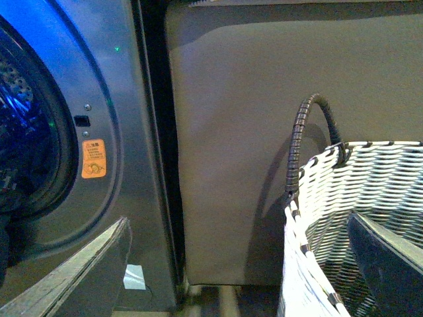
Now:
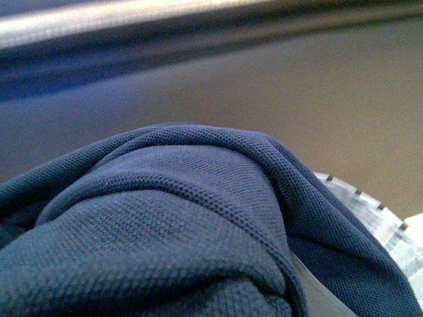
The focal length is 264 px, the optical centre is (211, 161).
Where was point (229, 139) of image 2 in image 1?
moved
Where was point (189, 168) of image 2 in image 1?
moved
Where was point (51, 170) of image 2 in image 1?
moved
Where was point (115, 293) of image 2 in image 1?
moved
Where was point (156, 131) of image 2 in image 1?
moved
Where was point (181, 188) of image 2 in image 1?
moved
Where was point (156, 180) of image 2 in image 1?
moved
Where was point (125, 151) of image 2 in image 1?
moved
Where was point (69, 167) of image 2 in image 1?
moved
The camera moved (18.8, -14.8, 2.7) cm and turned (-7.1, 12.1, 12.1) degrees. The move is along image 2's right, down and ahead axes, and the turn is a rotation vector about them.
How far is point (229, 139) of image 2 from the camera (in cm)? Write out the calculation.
In image 1: it moved, so can't triangulate
Depth ≈ 7.8 cm
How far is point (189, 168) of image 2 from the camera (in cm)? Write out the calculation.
In image 1: it moved, so can't triangulate
Depth ≈ 6.8 cm
